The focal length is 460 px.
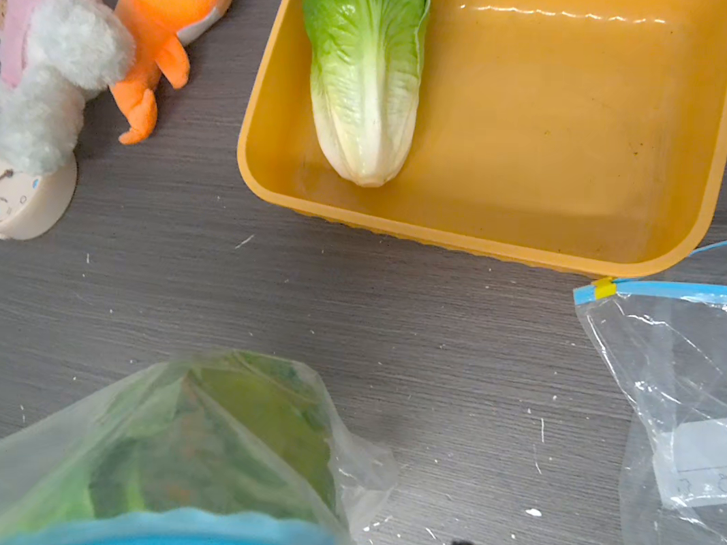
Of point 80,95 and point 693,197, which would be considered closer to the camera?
point 693,197

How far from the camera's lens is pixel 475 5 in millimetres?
423

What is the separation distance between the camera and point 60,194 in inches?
20.31

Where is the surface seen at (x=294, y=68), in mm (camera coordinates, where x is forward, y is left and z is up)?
(424, 61, 168)

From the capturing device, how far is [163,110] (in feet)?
1.71

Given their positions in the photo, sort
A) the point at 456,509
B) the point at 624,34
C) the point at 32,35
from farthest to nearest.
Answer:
the point at 32,35 > the point at 624,34 > the point at 456,509

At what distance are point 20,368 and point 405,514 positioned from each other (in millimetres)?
430

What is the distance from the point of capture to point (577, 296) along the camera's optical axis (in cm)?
30.6

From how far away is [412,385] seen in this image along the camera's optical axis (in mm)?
373

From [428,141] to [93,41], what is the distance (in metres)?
0.30

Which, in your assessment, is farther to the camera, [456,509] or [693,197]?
[456,509]

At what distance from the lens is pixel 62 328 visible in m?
0.49

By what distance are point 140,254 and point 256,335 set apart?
161 mm

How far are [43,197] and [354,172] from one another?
350 millimetres

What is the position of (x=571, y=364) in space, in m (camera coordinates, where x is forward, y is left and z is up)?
(0.342, -0.161, -0.067)

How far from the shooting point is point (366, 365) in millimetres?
389

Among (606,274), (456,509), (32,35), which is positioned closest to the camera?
(606,274)

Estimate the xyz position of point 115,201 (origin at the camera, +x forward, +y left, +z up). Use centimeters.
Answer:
(51.2, 26.5, 6.9)

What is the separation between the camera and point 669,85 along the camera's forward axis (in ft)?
1.16

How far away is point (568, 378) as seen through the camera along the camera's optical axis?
1.114 feet

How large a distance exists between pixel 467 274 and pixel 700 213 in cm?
16.6

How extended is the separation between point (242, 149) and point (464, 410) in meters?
0.27

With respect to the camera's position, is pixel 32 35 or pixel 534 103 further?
pixel 32 35
